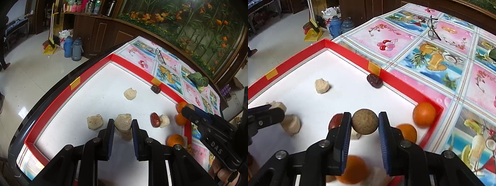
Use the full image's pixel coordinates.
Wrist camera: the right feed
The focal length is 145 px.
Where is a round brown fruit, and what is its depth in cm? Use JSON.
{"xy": [365, 121], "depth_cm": 11.2}
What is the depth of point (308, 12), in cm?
275.8
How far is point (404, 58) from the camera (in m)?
0.276
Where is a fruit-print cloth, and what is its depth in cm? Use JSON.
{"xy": [482, 90], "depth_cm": 20.3}
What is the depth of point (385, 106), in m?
0.194
